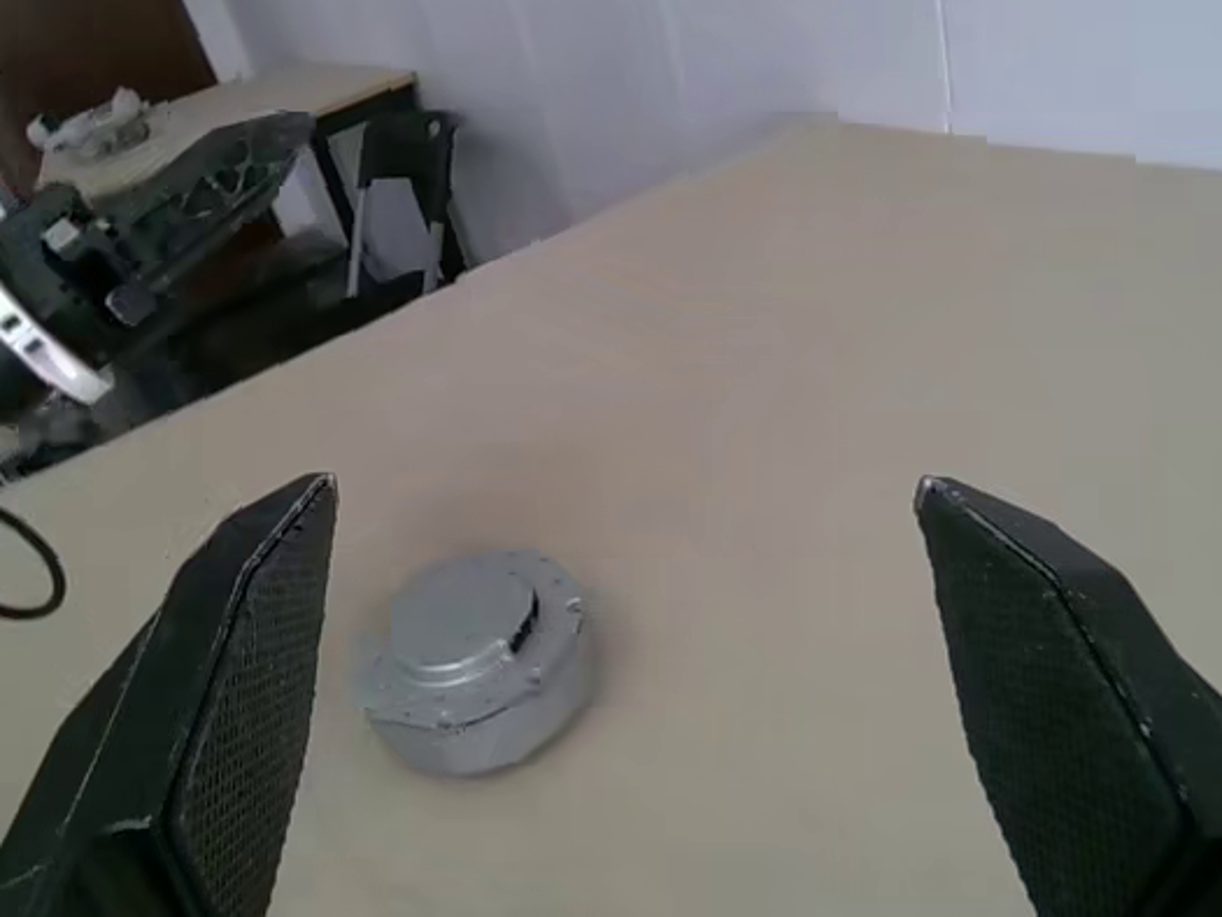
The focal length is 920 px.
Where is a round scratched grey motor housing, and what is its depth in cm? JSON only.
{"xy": [480, 676], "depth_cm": 29.4}
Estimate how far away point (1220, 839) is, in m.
0.060
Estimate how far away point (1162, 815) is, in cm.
6.3
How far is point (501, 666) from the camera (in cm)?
29.6
